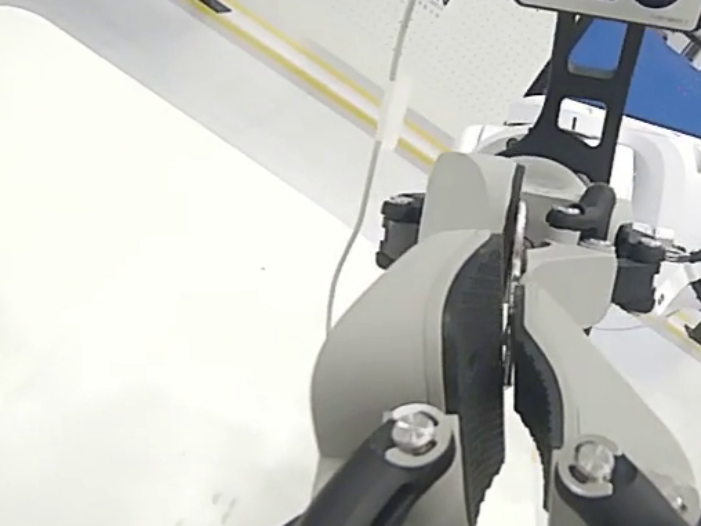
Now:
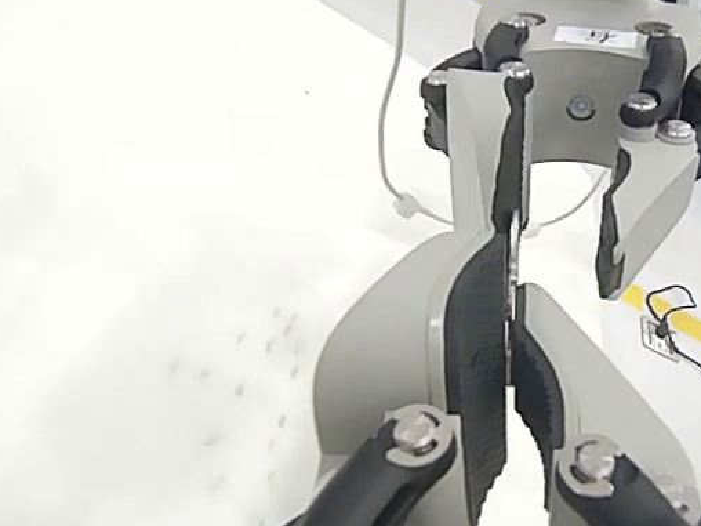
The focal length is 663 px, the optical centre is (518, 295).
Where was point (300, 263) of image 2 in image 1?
[242, 445]
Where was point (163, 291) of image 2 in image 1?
[101, 476]
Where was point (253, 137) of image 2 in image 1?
[207, 313]
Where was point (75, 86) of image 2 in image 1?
[36, 257]
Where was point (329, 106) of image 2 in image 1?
[282, 284]
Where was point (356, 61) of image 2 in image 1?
[312, 239]
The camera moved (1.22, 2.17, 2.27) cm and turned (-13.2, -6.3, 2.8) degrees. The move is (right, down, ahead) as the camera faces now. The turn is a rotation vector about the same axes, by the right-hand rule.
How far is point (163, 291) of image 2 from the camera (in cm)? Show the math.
Match in image 1: (101, 476)
Lens distortion: too large to triangulate
Depth: about 31.9 cm
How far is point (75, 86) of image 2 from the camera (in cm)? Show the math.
Match in image 1: (36, 257)
Lens distortion: too large to triangulate
Depth: about 37.4 cm
